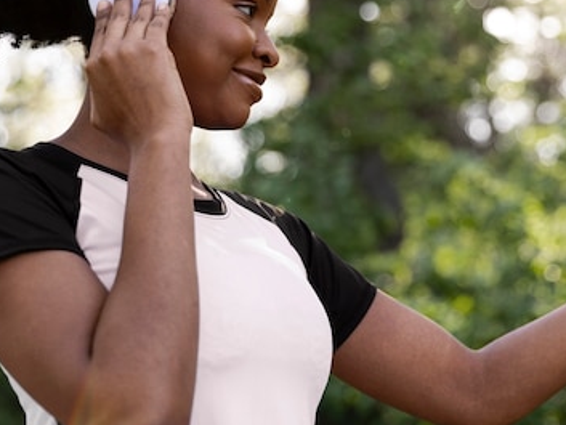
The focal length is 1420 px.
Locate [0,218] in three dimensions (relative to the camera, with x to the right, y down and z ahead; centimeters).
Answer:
(-34, 1, 170)

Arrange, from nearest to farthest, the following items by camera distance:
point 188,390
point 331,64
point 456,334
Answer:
point 188,390 → point 456,334 → point 331,64

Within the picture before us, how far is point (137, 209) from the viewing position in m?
1.66

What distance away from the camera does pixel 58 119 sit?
24.5m

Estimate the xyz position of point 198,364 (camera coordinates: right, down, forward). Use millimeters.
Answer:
(-102, 182, 1711)

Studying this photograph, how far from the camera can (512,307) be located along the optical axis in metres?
5.66

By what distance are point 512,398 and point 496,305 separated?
3.46m

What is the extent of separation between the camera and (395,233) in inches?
320

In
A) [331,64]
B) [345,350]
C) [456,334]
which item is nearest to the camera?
[345,350]

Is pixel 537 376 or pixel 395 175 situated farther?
pixel 395 175

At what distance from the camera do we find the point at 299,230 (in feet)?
7.20

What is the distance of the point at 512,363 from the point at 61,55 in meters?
12.0

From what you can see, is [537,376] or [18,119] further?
[18,119]

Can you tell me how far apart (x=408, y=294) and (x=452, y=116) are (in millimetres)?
5416

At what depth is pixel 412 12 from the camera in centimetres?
805

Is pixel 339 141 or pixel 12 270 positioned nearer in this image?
pixel 12 270

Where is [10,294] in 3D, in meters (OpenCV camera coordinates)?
(-0.32, 0.09, 1.66)

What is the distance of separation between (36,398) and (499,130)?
15661 mm

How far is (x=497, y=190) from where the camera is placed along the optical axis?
252 inches

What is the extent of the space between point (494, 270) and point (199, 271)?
4184 millimetres

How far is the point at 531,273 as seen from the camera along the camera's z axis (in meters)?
5.80

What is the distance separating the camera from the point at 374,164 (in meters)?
8.73

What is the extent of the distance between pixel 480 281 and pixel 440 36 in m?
2.47
